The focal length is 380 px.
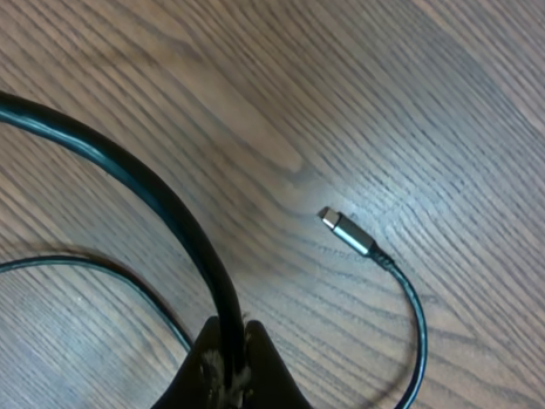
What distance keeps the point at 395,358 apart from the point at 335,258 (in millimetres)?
66

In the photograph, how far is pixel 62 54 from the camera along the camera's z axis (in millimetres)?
188

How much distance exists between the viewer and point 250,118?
19.3 centimetres

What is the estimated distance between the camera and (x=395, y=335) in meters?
0.212

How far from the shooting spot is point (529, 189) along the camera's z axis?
0.652 ft

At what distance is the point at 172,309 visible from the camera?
0.210 metres

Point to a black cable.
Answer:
(171, 200)

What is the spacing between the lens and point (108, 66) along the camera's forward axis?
18.9cm

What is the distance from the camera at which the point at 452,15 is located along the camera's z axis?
0.186 meters

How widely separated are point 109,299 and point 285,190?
11.7 cm

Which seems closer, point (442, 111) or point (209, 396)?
point (209, 396)

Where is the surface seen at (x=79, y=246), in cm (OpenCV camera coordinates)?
(-10.8, 2.4, 20.4)

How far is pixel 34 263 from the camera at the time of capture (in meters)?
0.204

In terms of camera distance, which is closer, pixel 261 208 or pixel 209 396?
pixel 209 396

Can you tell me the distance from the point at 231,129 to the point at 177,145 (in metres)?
0.030

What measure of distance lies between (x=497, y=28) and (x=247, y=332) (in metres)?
0.187

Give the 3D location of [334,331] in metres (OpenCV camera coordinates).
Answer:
(0.033, 0.069, 0.212)

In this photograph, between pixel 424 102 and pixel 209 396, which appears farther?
pixel 424 102
